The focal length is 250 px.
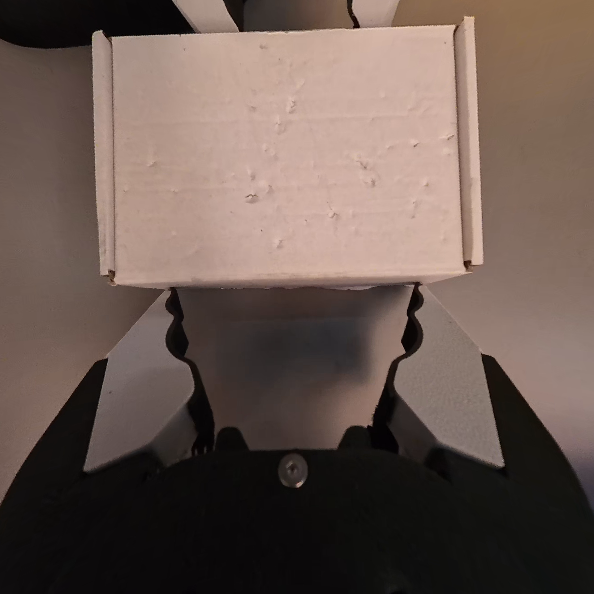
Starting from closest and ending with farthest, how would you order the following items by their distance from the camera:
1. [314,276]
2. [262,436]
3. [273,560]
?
1. [273,560]
2. [314,276]
3. [262,436]

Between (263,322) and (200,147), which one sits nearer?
(200,147)

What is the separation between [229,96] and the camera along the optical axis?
0.101 metres

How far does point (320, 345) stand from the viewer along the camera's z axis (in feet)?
0.507

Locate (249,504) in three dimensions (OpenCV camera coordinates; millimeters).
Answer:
(-9, 38, 45)

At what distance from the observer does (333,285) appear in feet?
0.407

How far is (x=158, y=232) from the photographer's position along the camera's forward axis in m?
0.100

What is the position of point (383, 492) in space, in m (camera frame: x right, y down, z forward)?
(0.016, 0.037, 0.047)

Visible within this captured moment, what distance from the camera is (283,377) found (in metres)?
0.154

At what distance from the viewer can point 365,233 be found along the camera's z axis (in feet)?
0.328

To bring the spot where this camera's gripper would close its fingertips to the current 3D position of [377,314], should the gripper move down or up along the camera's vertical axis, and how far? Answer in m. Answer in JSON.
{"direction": "down", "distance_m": 0.024}

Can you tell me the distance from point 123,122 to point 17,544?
12.9 cm

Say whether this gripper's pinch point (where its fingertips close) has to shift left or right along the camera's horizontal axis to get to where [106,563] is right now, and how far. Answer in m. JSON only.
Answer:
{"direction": "left", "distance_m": 0.029}

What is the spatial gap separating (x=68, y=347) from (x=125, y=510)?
15.7 centimetres

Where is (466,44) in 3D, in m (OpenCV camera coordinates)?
(0.067, -0.100, 0.099)

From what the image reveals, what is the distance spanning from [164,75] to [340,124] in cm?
7.4

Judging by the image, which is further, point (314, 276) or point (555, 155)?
point (555, 155)

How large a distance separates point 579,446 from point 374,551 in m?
0.199

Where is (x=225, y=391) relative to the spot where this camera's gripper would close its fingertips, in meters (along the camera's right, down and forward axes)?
(-0.042, 0.071, 0.001)

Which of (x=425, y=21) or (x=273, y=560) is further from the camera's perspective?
(x=425, y=21)

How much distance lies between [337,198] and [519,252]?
13.4cm

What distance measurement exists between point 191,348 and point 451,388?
138mm

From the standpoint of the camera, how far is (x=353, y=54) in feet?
0.332

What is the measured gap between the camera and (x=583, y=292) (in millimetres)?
153

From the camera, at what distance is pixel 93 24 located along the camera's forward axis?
0.495ft

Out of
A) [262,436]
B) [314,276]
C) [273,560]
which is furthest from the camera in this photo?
[262,436]

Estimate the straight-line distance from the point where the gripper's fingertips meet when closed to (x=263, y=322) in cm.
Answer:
3.5
